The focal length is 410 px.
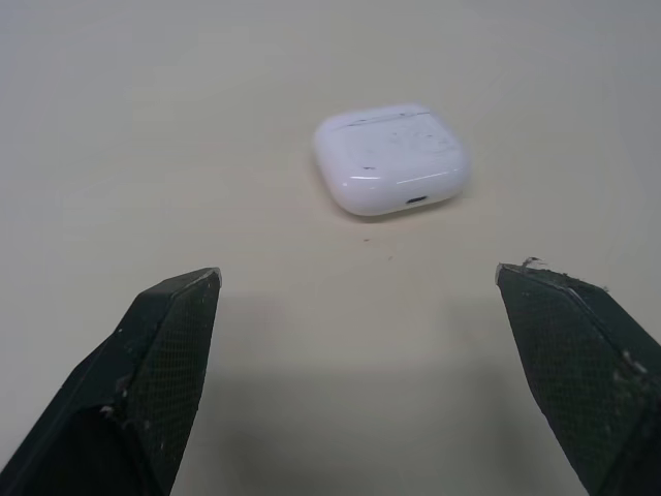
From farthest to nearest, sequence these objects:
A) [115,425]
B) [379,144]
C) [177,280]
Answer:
[379,144] > [177,280] > [115,425]

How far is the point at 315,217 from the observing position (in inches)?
5.48

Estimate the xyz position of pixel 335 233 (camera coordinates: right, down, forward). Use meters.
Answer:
(0.001, -0.005, 0.136)

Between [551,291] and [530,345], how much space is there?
14mm

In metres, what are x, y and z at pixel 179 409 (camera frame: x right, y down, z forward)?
(-0.027, 0.029, 0.072)

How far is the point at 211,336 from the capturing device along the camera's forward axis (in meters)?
0.09

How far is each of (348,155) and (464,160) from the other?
0.04 meters

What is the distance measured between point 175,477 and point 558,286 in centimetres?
7.7

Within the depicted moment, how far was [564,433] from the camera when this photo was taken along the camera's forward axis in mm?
71

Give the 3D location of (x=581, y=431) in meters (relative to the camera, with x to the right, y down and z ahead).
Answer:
(0.042, 0.031, 0.067)

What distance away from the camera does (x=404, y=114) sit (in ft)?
0.49

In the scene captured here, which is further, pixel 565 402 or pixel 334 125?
pixel 334 125

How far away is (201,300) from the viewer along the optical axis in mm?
88

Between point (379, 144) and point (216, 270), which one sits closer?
point (216, 270)

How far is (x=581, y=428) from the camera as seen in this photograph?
6.7 centimetres

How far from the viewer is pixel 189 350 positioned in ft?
0.26

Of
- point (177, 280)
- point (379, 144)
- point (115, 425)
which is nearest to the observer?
point (115, 425)

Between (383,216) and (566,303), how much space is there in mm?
76

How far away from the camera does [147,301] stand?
7.2cm

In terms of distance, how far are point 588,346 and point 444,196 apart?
0.08 metres

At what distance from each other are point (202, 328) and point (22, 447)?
1.47 inches

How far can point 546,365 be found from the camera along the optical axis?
0.08 metres
